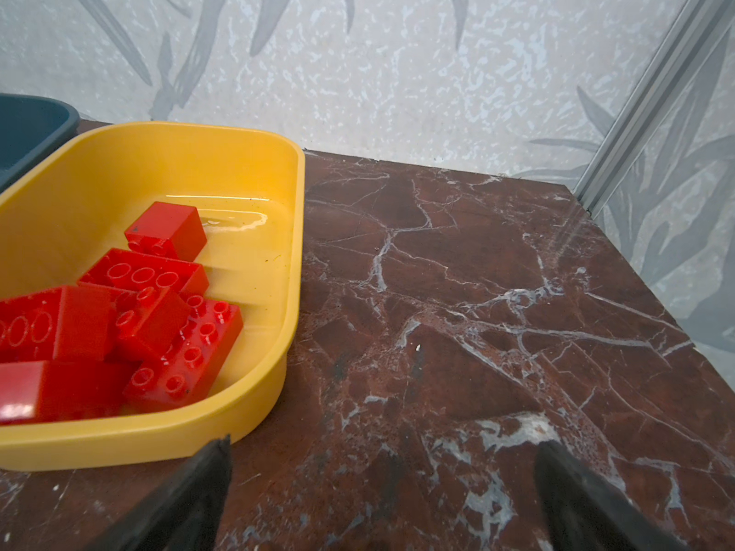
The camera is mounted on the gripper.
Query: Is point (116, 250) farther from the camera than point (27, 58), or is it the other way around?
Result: point (27, 58)
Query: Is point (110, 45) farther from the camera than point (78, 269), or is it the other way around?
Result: point (110, 45)
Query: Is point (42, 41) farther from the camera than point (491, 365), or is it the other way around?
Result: point (42, 41)
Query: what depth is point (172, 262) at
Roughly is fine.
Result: roughly 214 millimetres
